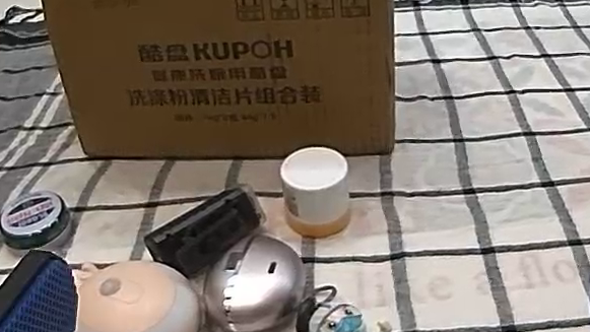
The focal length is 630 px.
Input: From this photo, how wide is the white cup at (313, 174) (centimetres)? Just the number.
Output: 3.7
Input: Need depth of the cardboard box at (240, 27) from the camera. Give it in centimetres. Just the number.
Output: 38.4
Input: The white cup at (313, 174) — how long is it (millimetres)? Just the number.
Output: 53
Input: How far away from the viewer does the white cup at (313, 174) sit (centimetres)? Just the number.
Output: 35.9
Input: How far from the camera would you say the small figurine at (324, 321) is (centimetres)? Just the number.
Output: 28.1
